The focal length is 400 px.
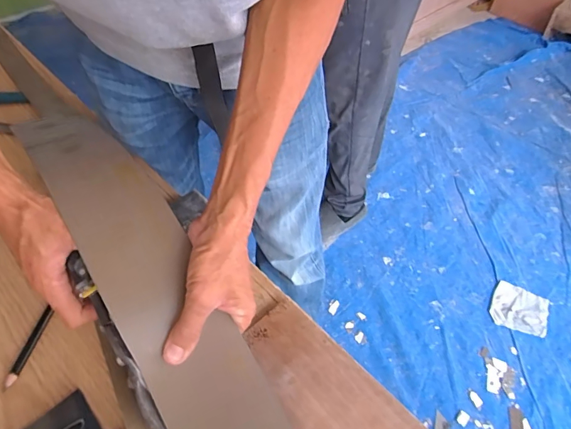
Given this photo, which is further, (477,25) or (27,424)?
(477,25)

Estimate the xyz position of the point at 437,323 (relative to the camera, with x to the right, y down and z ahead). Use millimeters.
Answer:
(425, 305, 1112)

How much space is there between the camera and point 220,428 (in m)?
0.319

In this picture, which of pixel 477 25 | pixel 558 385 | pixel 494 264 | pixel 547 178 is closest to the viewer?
pixel 558 385

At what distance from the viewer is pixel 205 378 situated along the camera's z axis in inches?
13.03

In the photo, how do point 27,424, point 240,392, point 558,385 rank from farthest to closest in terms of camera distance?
point 558,385
point 27,424
point 240,392

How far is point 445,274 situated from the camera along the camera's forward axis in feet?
3.961

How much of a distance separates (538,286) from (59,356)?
1275 millimetres

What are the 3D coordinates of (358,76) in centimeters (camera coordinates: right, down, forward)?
(17.5, -33.2, 95.6)

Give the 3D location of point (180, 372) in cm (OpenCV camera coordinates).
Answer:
(-8.6, 13.0, 32.6)

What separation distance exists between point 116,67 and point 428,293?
39.86 inches

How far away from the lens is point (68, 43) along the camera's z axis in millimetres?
2234

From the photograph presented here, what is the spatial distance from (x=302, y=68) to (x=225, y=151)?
3.81 inches

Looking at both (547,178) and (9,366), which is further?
(547,178)

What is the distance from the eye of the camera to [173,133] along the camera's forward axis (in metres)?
0.595

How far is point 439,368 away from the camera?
3.395 feet

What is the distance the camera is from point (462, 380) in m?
1.021

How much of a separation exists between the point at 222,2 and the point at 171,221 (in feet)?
0.624

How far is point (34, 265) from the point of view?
34.0cm

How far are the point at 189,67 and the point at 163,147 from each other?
19.0cm

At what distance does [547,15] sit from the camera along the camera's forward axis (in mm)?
2112

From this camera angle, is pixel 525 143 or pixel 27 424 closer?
pixel 27 424

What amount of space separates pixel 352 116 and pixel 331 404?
31.41 inches
